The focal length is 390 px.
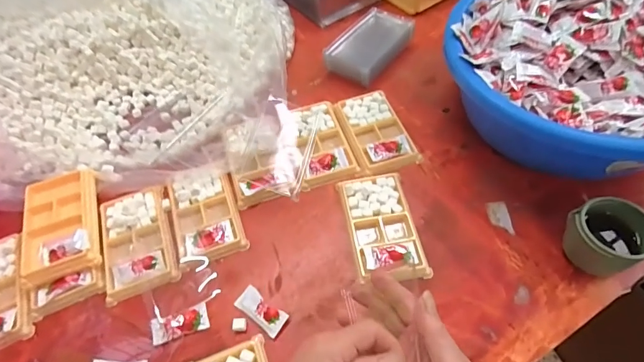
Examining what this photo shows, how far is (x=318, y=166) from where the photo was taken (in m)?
0.50

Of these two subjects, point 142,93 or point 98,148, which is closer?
point 98,148

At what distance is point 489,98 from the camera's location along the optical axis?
409mm

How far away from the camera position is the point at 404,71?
2.006 ft

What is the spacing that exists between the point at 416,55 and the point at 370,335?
482 millimetres

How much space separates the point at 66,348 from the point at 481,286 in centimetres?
43.9

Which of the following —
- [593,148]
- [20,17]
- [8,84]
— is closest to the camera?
[593,148]

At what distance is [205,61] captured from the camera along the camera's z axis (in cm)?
61.1

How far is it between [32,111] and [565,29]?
2.351 ft

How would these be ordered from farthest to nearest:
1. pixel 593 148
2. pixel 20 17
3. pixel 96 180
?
pixel 20 17
pixel 96 180
pixel 593 148

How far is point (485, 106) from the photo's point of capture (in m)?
0.42

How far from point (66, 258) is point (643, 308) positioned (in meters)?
0.85

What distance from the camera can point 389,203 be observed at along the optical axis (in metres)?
0.46

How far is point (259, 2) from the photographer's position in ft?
2.07

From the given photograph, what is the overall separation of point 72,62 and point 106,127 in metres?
0.12

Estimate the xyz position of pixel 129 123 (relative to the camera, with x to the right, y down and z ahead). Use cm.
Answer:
(-28.8, -8.6, 58.4)

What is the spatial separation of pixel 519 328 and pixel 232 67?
50.3cm

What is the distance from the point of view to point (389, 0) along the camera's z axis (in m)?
0.72

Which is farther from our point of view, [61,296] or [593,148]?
[61,296]

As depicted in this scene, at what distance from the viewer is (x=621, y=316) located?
2.250 ft

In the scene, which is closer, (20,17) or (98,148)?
(98,148)

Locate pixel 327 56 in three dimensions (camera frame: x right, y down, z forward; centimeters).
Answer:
(0.8, -19.1, 59.7)

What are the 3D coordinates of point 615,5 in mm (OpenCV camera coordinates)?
(336, -202, 447)
